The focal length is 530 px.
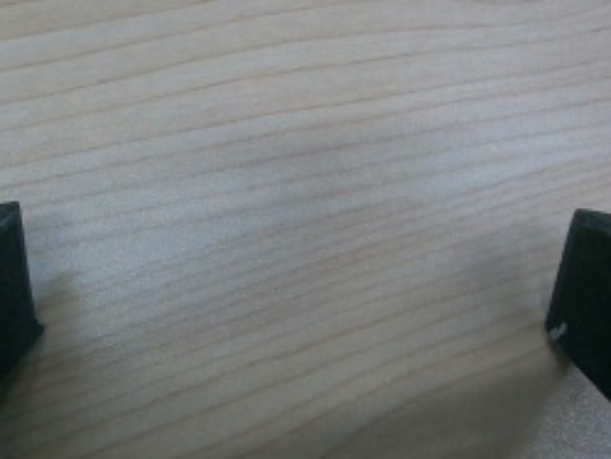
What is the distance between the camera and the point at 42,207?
0.318ft

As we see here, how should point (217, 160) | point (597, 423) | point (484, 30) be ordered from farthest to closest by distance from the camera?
point (484, 30), point (217, 160), point (597, 423)

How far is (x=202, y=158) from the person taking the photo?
0.104m

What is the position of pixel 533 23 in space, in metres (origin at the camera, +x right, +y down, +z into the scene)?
(0.052, -0.048, 0.128)

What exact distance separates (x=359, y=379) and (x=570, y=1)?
104 millimetres

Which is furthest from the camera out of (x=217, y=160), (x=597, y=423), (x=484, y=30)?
(x=484, y=30)

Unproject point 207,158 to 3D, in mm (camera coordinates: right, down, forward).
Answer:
(-20, -14, 105)

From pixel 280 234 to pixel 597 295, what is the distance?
50mm

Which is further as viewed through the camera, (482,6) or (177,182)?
(482,6)

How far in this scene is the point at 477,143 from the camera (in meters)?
0.113

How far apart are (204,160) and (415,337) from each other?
0.051 metres

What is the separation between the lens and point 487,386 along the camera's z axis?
0.091 metres

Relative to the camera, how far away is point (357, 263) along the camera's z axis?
0.100 metres

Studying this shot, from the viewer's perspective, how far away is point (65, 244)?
0.095 meters

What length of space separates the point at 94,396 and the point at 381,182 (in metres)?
0.065

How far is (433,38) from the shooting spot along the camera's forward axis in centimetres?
12.3

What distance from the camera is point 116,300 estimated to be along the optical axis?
9.2cm

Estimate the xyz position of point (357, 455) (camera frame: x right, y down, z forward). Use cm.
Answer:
(0.8, 3.5, 8.5)

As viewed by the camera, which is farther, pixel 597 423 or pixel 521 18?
pixel 521 18

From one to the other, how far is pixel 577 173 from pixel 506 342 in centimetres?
4.0

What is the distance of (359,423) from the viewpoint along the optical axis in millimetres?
87

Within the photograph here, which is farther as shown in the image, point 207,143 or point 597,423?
point 207,143
